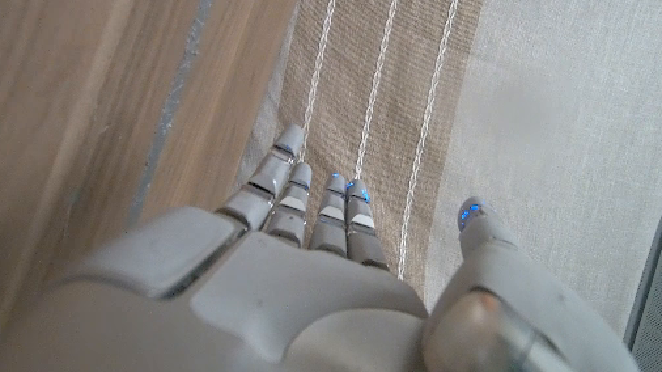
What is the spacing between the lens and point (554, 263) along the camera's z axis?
51.6 centimetres

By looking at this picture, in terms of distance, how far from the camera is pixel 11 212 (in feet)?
0.499

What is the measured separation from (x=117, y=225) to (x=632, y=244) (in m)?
0.785

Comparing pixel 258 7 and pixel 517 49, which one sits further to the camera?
pixel 517 49

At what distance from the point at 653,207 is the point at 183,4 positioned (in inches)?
31.02

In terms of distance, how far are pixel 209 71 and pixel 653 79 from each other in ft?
2.465

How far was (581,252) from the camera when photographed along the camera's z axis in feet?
1.684

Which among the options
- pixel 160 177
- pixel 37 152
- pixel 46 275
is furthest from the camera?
pixel 160 177

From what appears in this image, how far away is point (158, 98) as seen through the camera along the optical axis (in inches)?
8.96

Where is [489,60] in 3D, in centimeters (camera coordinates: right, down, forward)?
(28.5, -20.7, 49.6)

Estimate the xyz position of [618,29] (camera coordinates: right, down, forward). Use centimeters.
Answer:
(53.0, -26.7, 48.9)

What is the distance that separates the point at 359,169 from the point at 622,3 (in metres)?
0.561

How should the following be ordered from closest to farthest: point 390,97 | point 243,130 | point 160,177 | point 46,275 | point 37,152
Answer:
point 37,152, point 46,275, point 160,177, point 243,130, point 390,97

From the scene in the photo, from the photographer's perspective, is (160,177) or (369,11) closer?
(160,177)

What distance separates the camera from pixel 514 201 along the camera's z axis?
51.0 cm

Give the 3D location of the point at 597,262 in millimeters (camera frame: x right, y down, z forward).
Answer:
(506, 134, 513)

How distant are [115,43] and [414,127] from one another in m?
0.425

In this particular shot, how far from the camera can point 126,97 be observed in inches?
7.73

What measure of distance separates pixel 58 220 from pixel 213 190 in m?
0.231

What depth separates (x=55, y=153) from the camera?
6.43 inches

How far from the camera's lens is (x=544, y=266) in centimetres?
51.6

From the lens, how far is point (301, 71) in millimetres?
496

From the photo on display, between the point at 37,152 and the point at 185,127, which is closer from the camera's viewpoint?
the point at 37,152
